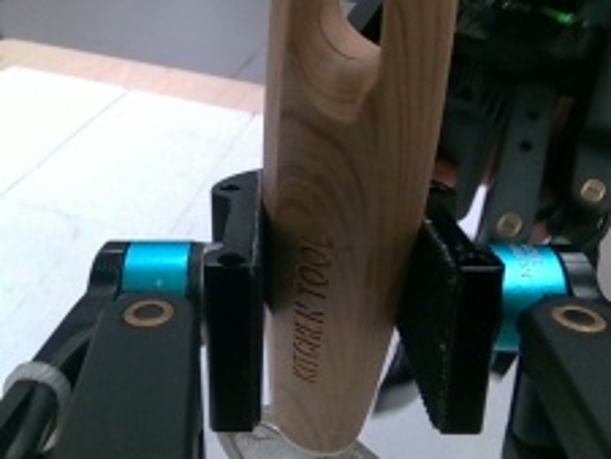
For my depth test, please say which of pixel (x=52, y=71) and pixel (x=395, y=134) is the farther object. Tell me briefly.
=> As for pixel (x=52, y=71) and pixel (x=395, y=134), the farther away is pixel (x=52, y=71).
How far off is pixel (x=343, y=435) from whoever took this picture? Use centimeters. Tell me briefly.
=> In this image, the depth of pixel (x=343, y=435) is roughly 12.3 centimeters.
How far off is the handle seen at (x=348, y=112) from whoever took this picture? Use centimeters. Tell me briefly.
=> The range from the camera to the handle seen at (x=348, y=112) is 7.8 centimeters.
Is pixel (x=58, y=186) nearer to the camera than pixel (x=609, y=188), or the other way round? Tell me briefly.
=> Of the two, pixel (x=609, y=188) and pixel (x=58, y=186), the one nearest the camera is pixel (x=609, y=188).
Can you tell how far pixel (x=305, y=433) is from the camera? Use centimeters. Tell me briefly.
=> From the lens, pixel (x=305, y=433) is about 12.3 centimeters away.
